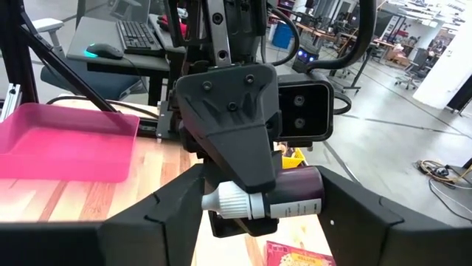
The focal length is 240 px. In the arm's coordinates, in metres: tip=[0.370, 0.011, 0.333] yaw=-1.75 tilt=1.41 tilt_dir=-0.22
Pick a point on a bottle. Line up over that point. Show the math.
Bottle: at (290, 193)
Spot straight below the gripper: (260, 175)
Error right in the image ≈ 0.008 m
Error up in the image ≈ -0.019 m
Image right, in the arm's axes = (cos(yaw), sin(yaw)) = (cos(-1.75), sin(-1.75)) = (-0.178, -0.984)
Image up, in the arm's axes = (-sin(yaw), cos(yaw)) = (0.984, -0.178)
Move = error right × image right + error up × image up = 0.008 × (-0.178, -0.984) + (-0.019) × (0.984, -0.178) = (-0.020, -0.004) m
New position = tip + move = (0.370, 0.011) + (-0.020, -0.004) = (0.350, 0.007) m
Length of the move = √((-0.020)² + (-0.004)²) = 0.02040 m
Lined up before moving (within 0.02 m)? 0.02040 ≥ 0.02, so no
